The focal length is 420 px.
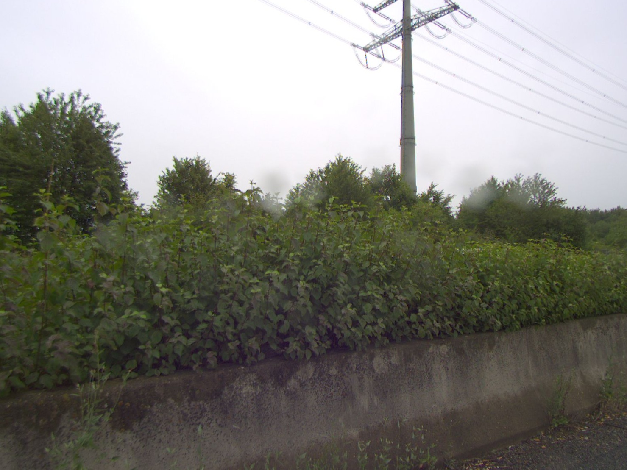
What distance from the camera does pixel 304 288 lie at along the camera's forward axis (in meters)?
2.66

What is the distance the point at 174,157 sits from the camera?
106 ft

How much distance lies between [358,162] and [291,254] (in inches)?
1537

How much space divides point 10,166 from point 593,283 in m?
29.9

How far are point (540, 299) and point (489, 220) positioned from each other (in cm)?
4990

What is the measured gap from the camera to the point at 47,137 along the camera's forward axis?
23.1 meters

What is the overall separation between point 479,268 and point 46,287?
135 inches

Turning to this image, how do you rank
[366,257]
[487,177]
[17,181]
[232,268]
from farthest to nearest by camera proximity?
[487,177] → [17,181] → [366,257] → [232,268]

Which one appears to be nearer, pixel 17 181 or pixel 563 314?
pixel 563 314

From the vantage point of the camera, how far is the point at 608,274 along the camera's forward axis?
5.03 metres

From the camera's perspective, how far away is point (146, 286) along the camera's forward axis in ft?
8.01

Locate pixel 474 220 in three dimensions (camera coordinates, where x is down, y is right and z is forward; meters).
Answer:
(-1.55, 17.59, 47.04)

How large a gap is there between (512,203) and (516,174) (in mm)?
3043

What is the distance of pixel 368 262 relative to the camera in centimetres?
331

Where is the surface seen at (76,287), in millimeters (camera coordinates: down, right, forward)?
(279, -1309, 2230)

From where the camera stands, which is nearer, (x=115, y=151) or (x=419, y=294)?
(x=419, y=294)

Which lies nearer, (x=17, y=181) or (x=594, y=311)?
(x=594, y=311)

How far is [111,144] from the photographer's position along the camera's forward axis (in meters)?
26.1

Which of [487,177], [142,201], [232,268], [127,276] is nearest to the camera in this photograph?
[127,276]

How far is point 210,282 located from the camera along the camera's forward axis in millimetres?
2243

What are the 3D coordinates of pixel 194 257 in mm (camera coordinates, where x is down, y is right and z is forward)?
(136, -752, 2598)

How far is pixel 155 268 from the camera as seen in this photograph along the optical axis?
2377 millimetres

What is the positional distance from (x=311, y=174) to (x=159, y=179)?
13.5 meters
